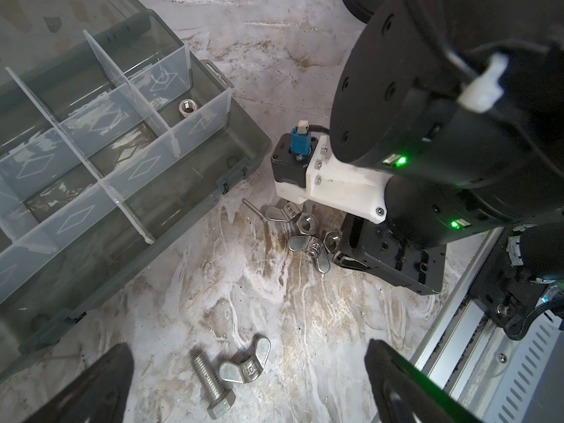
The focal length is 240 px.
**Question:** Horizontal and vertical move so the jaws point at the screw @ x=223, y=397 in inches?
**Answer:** 0.9 inches to the left, 5.4 inches down

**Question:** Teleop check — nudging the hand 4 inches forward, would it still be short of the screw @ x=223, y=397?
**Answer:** no

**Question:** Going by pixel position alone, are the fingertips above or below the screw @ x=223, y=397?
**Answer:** above

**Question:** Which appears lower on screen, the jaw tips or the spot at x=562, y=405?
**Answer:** the spot at x=562, y=405

